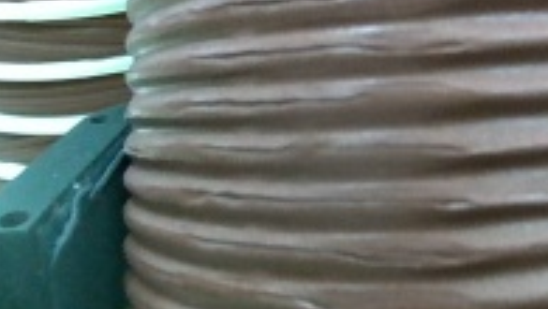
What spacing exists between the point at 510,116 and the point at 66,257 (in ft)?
0.155

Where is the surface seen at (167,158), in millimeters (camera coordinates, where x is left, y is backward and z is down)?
(11, -65, 0)

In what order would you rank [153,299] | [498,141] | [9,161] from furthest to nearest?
[9,161], [153,299], [498,141]

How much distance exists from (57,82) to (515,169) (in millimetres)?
117

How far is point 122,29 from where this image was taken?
0.453ft

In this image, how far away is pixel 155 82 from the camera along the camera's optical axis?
67mm

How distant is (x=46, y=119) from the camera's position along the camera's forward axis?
146 millimetres

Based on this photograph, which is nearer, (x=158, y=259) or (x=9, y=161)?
(x=158, y=259)

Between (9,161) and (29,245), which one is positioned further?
(9,161)

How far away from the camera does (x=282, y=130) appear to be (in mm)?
55

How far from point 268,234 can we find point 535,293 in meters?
0.023

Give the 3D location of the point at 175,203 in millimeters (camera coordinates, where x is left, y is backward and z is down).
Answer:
(9, -63, 5)

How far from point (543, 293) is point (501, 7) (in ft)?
0.078

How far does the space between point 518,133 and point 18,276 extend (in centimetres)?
5.0

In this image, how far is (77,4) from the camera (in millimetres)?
131

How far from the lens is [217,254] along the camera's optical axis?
0.060 m

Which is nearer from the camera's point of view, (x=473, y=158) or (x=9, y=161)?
(x=473, y=158)

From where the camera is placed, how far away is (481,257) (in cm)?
4.9

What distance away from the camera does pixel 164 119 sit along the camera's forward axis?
0.213ft

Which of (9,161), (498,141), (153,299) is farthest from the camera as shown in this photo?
(9,161)

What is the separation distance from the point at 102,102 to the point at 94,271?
77 millimetres

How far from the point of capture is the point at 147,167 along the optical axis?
2.70 inches

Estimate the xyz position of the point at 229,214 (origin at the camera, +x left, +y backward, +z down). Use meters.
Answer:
(0.004, -0.058, 0.005)
